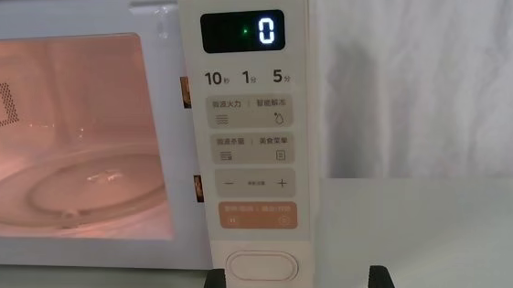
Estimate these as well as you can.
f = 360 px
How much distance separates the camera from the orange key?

Roughly 10.6 inches from the viewpoint.

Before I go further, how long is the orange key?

close to 2.3 inches

